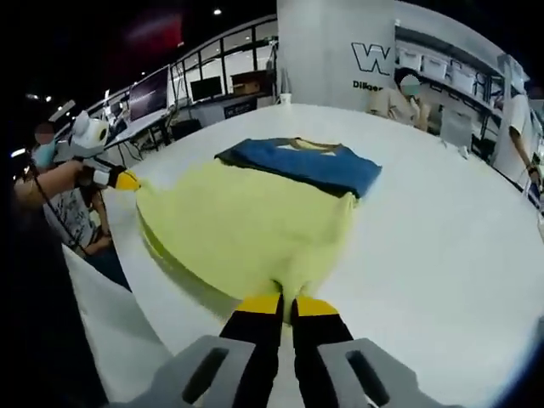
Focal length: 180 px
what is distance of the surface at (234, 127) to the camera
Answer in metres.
0.666 m
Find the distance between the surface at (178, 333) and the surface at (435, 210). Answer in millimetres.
434 mm
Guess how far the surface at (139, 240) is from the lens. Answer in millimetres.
232 mm
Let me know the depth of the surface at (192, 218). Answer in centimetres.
24.9 cm
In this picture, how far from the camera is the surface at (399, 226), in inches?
9.0 in
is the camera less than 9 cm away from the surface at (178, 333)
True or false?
false
